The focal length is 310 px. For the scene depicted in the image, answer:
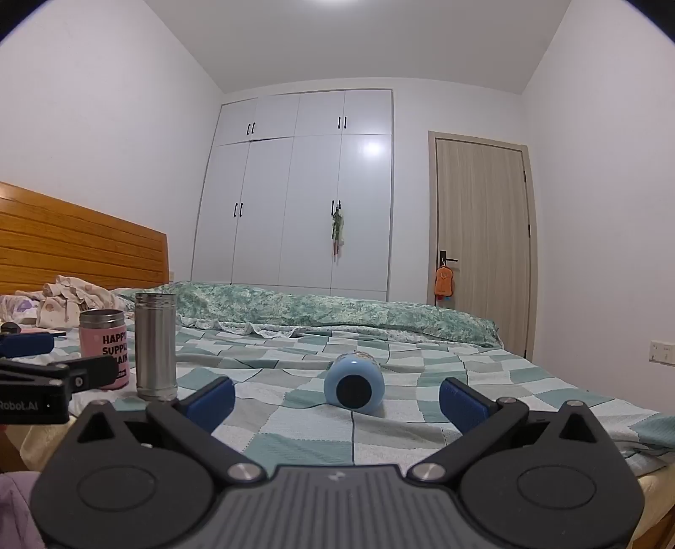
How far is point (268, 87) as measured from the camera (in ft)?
8.026

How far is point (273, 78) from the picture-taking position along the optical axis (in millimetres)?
2356

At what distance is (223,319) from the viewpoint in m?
1.217

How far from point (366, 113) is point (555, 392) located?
8.523 ft

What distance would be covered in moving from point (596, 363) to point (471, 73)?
247.6cm

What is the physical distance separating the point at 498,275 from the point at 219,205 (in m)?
2.367

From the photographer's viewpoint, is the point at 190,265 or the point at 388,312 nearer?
the point at 388,312

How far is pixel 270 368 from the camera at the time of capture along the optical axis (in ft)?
2.067

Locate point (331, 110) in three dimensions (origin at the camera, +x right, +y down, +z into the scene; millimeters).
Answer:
(-80, -1666, 2360)

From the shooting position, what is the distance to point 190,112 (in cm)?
209.8

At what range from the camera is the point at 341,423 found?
13.41 inches

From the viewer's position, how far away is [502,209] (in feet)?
7.098

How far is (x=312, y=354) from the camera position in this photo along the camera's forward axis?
846 mm

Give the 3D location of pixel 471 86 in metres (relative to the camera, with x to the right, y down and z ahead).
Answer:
(1.190, -1.968, 2.182)

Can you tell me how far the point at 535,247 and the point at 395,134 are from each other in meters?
1.454

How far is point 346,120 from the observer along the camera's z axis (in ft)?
7.682

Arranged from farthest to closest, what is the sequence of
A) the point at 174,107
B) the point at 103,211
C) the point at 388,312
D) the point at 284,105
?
1. the point at 284,105
2. the point at 174,107
3. the point at 103,211
4. the point at 388,312

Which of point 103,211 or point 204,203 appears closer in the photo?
point 103,211

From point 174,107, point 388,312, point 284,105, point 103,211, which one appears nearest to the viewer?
point 388,312

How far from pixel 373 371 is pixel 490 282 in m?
2.111

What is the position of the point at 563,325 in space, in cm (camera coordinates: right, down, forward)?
(151.0, 15.3, 174.1)

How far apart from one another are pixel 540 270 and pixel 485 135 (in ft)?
3.945
